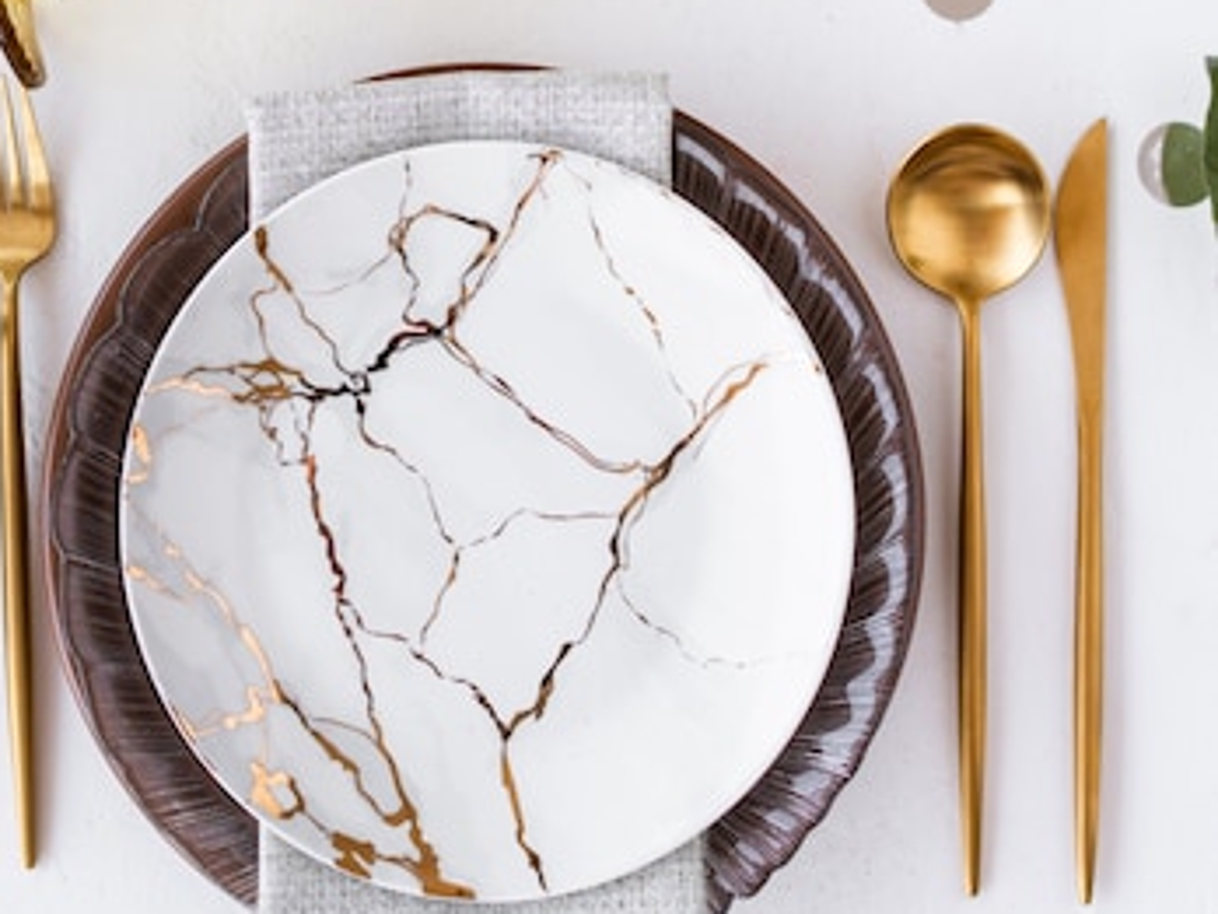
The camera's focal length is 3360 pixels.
### Let me know the depth of the dark brown charger plate at column 103, row 492. I need it in centimetres. Number only.
93.1

### is the gold knife at column 1086, row 471 closer than 70 centimeters to the camera
Return a boolean.
False

### Is the gold spoon at column 967, row 264 nearer than 60 centimeters to the camera or not? Return a boolean.
False

### depth from camera for the white marble patterned plate at column 484, row 520
I need it in centimetres. Number only.
93.1

